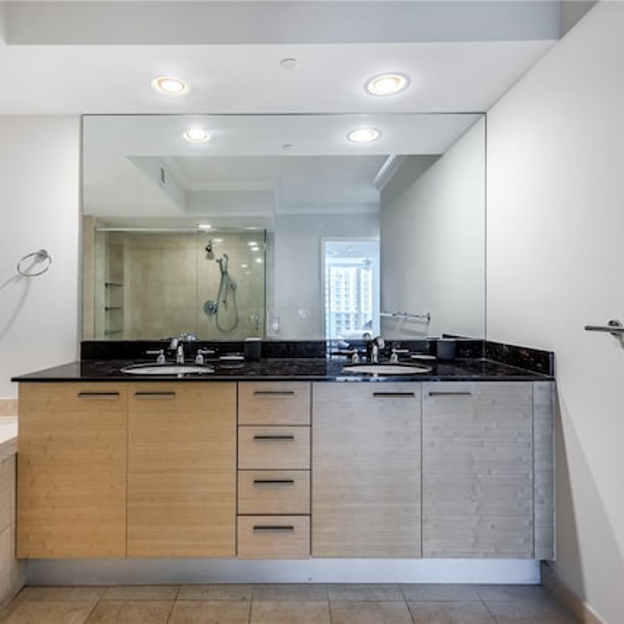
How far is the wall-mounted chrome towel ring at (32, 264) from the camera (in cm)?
221.3
